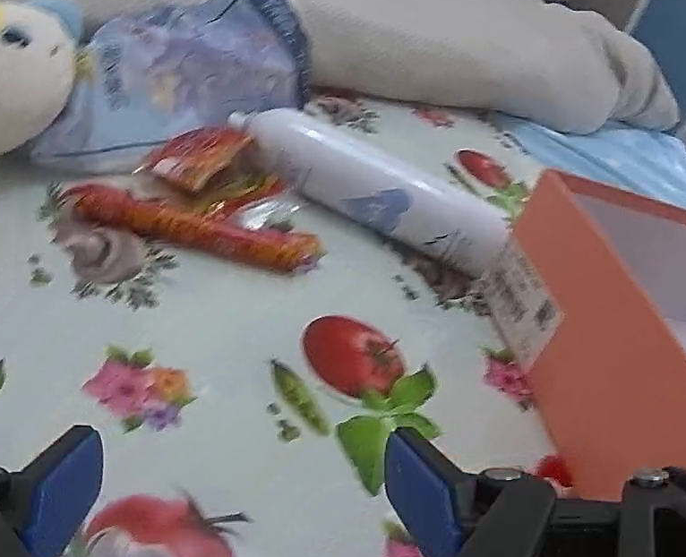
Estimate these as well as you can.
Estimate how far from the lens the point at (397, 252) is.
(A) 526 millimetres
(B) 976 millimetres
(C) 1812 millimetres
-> A
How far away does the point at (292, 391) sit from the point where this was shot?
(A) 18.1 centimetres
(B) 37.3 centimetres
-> B
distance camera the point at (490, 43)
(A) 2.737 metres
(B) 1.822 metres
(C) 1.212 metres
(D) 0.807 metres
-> D
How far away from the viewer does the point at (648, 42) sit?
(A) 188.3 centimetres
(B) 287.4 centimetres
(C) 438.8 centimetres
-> A
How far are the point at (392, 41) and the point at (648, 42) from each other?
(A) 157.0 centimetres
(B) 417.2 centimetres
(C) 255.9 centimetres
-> A
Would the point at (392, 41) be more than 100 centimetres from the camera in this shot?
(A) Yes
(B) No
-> B
